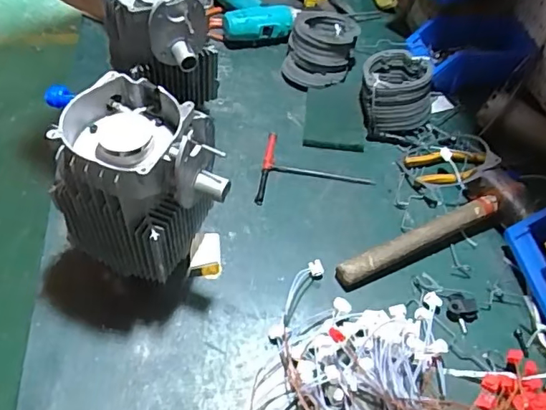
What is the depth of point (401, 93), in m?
0.766
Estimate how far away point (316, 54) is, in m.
0.843
